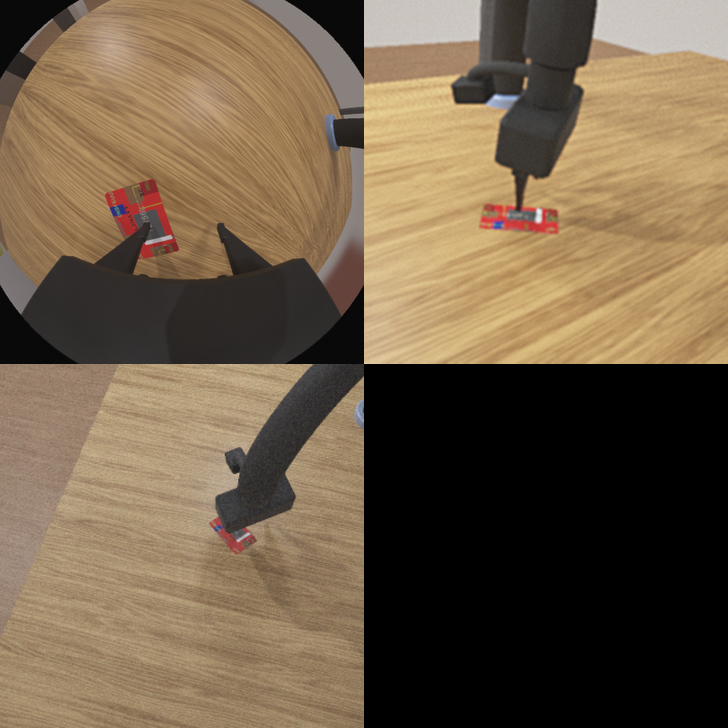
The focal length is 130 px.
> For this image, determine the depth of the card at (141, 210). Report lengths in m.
0.120 m
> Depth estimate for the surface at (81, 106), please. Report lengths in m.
0.092 m
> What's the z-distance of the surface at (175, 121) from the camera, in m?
0.110 m
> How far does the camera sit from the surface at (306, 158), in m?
0.141 m
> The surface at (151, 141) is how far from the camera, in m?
0.111 m
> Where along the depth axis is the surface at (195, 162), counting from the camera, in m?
0.119 m
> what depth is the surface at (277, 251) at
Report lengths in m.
0.166 m
